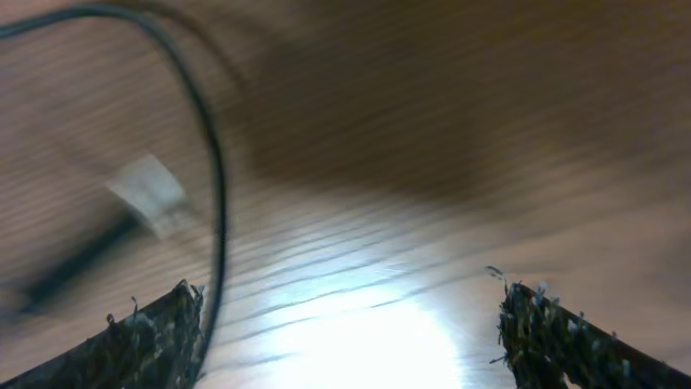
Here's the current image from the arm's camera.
Please verify whether the lens is less than 210 mm from the point at 352,110.
Options: No | Yes
Answer: Yes
How much distance separates the camera from the point at 349,174?
Options: 154 mm | 102 mm
Answer: 154 mm
I'd like the distance from the camera to the point at 211,295.
Options: 90 mm | 160 mm
Answer: 160 mm
Please tell me the depth of the point at 381,276 as seen from the camera.
Options: 336 mm | 157 mm | 492 mm | 230 mm
Answer: 157 mm
How far does the point at 391,286 lie from the point of view of this shot?
Options: 234 mm | 106 mm | 157 mm | 348 mm
Answer: 157 mm
Distance from camera to the point at 398,306: does it exceed 73 mm?
Options: No | Yes
Answer: Yes
Give me the range from the camera to the point at 267,299.
Options: 160 mm | 240 mm | 361 mm | 543 mm
Answer: 160 mm
Say how far the point at 381,276 is from the point at 267,299.
Options: 53 mm | 131 mm | 83 mm
Answer: 53 mm
